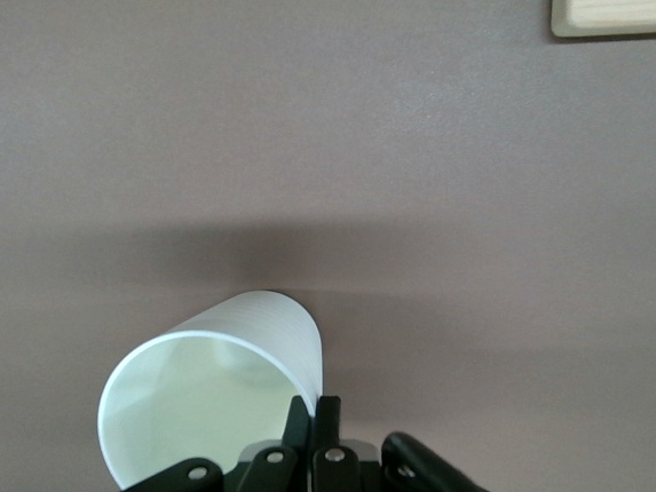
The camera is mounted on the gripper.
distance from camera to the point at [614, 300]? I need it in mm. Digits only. 207
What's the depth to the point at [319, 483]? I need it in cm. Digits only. 10.1
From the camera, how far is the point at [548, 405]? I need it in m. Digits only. 0.219
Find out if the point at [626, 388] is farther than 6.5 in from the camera yes
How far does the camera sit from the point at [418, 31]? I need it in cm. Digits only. 19.2
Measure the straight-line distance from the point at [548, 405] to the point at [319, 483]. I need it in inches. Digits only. 6.5
